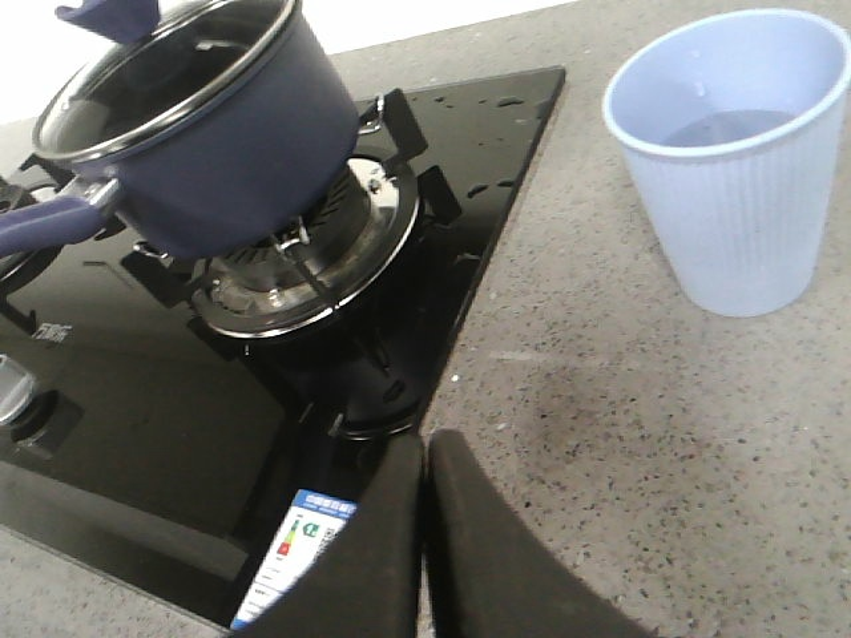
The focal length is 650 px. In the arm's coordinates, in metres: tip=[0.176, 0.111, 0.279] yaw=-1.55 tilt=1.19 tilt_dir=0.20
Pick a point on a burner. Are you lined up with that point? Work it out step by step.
Burner: pixel (279, 285)
Going straight down, the gripper lands: below the image
Gap right in the image ~ -0.159 m
Gap up in the image ~ 0.246 m
Image right, in the arm's axes = (cos(yaw), sin(yaw)) = (cos(-1.55), sin(-1.55)) = (0.021, -1.000)
Image up, in the arm's axes = (-sin(yaw), cos(yaw)) = (1.000, 0.021)
Move = gap right * image right + gap up * image up = -0.159 * (0.021, -1.000) + 0.246 * (1.000, 0.021) = (0.243, 0.164) m
Goal = tip + move = (0.176, 0.111) + (0.243, 0.164) = (0.419, 0.275) m
Distance to move = sqrt(0.243**2 + 0.164**2) = 0.293 m
Lined up (within 0.02 m)? 0.293 >= 0.02, so no
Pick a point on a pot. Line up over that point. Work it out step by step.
Pot: pixel (210, 126)
Going straight down, the gripper lands: below the image
Gap right in the image ~ -0.119 m
Gap up in the image ~ 0.233 m
Image right, in the arm's axes = (cos(yaw), sin(yaw)) = (cos(-1.55), sin(-1.55)) = (0.021, -1.000)
Image up, in the arm's axes = (-sin(yaw), cos(yaw)) = (1.000, 0.021)
Move = gap right * image right + gap up * image up = -0.119 * (0.021, -1.000) + 0.233 * (1.000, 0.021) = (0.231, 0.124) m
Goal = tip + move = (0.176, 0.111) + (0.231, 0.124) = (0.407, 0.235) m
Distance to move = sqrt(0.231**2 + 0.124**2) = 0.262 m
Lined up before the move (within 0.02 m)? 0.262 >= 0.02, so no
